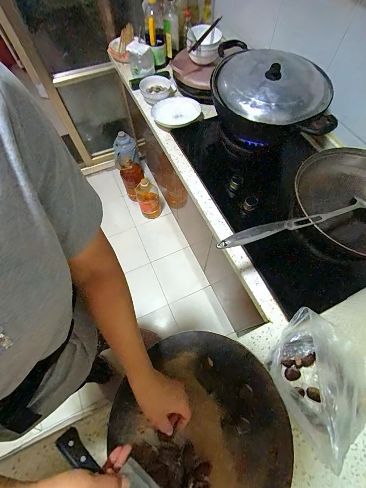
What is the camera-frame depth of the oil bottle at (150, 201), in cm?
150.2
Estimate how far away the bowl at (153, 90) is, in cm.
93.0
